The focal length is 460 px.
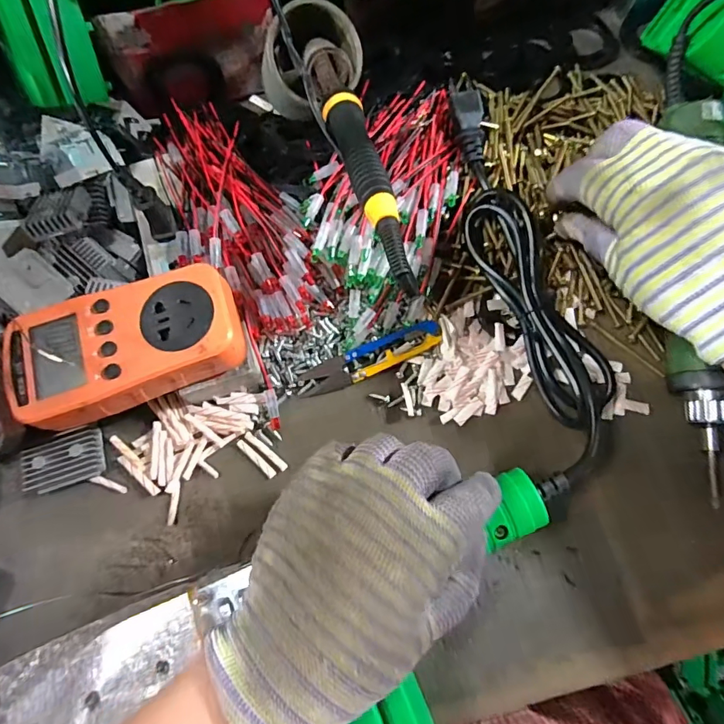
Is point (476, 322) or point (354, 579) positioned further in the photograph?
point (476, 322)

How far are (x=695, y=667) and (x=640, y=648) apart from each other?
679 mm

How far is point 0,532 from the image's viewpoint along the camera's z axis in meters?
0.289

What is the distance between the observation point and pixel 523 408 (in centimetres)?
30.5

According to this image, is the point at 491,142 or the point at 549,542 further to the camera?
the point at 491,142

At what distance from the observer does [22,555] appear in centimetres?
28.6

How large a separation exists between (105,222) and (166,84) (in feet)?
0.409

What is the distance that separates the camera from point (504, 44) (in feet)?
1.267

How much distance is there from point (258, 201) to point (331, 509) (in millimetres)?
210

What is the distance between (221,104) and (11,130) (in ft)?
0.521

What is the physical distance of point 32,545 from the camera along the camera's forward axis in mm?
289

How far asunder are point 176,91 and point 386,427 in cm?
31.0

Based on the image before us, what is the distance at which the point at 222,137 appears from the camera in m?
0.333

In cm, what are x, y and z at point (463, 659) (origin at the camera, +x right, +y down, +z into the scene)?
(5.7, 16.8, 26.1)

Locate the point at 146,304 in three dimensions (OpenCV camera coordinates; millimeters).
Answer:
(-123, -33, 263)

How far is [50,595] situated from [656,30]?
578 millimetres

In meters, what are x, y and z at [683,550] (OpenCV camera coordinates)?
(0.189, 0.111, 0.271)

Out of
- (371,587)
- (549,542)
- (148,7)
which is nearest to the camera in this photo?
(371,587)

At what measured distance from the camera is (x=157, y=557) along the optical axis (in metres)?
0.281

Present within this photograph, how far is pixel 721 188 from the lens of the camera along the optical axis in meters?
0.214

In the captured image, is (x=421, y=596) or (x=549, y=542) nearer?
(x=421, y=596)

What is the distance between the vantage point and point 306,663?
17.0cm

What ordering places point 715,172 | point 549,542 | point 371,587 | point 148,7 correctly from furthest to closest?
point 148,7 > point 549,542 > point 715,172 > point 371,587
